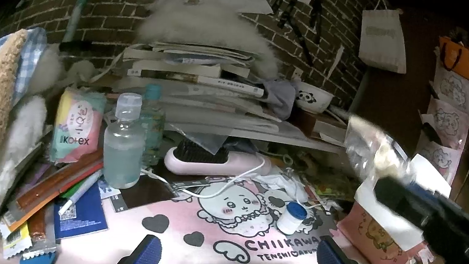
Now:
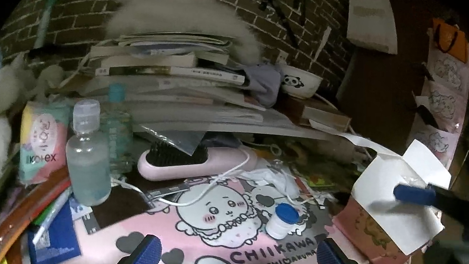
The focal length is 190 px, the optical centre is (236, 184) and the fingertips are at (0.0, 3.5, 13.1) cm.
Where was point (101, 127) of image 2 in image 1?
[139, 119]
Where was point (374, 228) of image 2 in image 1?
[376, 232]
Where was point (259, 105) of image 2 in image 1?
[276, 117]
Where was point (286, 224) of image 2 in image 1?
[296, 220]
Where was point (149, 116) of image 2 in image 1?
[178, 117]
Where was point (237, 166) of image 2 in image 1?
[253, 169]
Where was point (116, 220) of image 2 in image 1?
[143, 203]
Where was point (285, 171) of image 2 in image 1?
[295, 179]
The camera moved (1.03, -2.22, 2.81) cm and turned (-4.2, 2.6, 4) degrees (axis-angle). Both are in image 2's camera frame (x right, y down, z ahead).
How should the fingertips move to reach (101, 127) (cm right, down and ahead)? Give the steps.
Match in image 1: (139, 119)
Lens distortion: too large to triangulate
Estimated depth ~ 17.6 cm
Right of the camera ~ -16.0 cm
Down from the camera ~ -6.7 cm
From the fingertips = (right, down, depth) - fingertips = (-16.0, -6.7, 17.6) - (0.0, 3.5, 13.1) = (-16.0, -10.2, 4.5) cm
Between the fingers? no
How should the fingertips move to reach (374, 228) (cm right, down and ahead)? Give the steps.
Match in image 1: (376, 232)
Lens distortion: noticeable, but triangulation still works here
Without the rotation = (376, 232) rotated by (4.2, -2.6, -4) degrees = (364, 207)
Shift in y = 207 - 228 = -21 px
Pixels from centre = 207 - 184 = 23 px
Depth = (focal length * move down - pixels from centre * move ahead) / shift = (190 * (-2.22) - 23 * 2.81) / (-21) = (-421.8 - 64.63) / (-21) = -486.43 / (-21) = 23.2 cm
Right of the camera ~ 21.4 cm
Down from the camera ~ 6.8 cm
From the fingertips = (right, down, depth) - fingertips = (21.4, 6.8, 23.2) - (0.0, 3.5, 13.1) = (21.4, 3.3, 10.1) cm
Between the fingers? no
